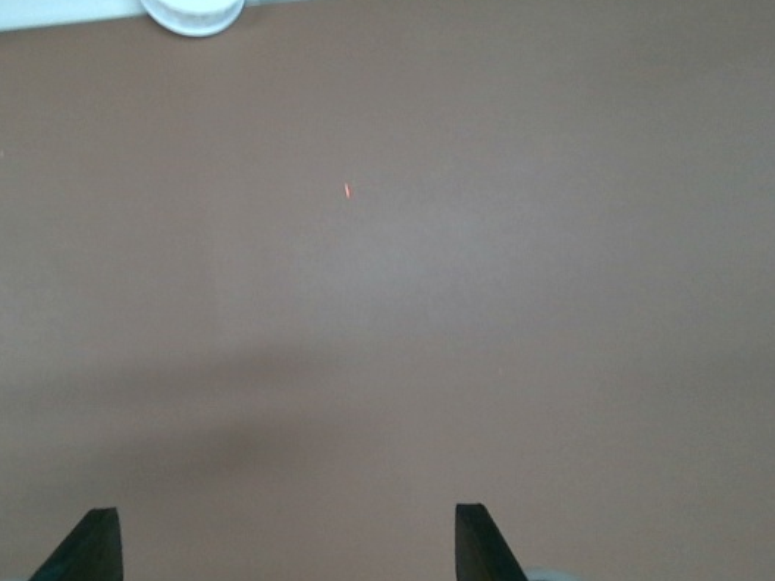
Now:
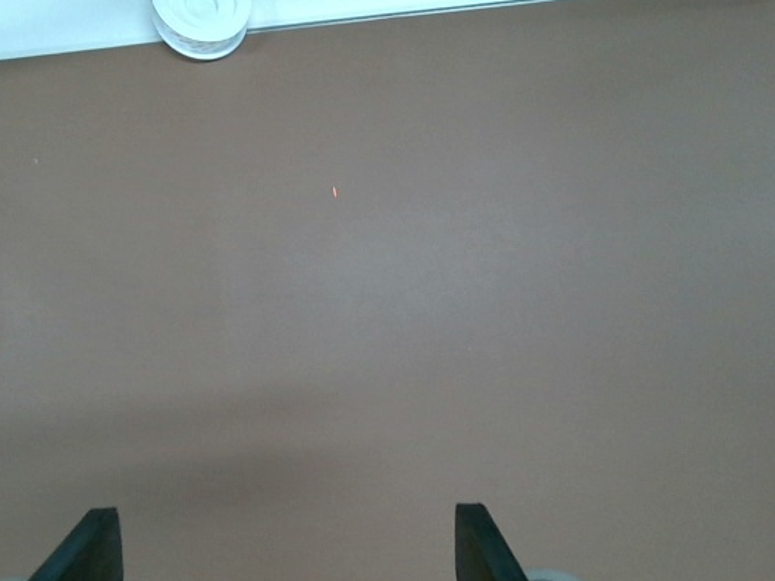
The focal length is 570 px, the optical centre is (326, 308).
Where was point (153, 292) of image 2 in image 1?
[138, 306]
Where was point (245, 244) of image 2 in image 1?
[244, 251]
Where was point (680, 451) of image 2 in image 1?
[737, 487]
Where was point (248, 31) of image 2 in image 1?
[247, 2]
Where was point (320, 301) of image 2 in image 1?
[330, 317]
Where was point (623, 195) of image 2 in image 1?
[677, 196]
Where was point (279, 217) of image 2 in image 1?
[283, 220]
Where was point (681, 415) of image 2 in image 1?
[739, 447]
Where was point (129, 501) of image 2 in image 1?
hidden
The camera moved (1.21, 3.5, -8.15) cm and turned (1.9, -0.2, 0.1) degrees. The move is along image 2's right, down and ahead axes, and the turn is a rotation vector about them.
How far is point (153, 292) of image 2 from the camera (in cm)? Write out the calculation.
Match in image 1: (138, 306)
Lens distortion: small
Without the rotation = (138, 306) rotated by (-1.9, 0.2, -0.1) degrees = (140, 325)
Disparity in y = 325 - 292 = 33 px
Pixels from centre = 325 - 308 = 17 px
Depth = (focal length * move down - pixels from centre * move ahead) / disparity = (570 * 3.5 - 17 * (-8.15)) / 33 = (1995 - (-138.55)) / 33 = 2133.55 / 33 = 64.7 cm
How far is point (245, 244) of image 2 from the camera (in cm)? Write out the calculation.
Match in image 1: (244, 251)
Lens distortion: small
Without the rotation = (244, 251) rotated by (-1.9, 0.2, -0.1) degrees = (246, 270)
Disparity in y = 270 - 244 = 26 px
Pixels from centre = 270 - 308 = -38 px
Depth = (focal length * move down - pixels from centre * move ahead) / disparity = (570 * 3.5 - (-38) * (-8.15)) / 26 = (1995 - 309.7) / 26 = 1685.3 / 26 = 64.8 cm
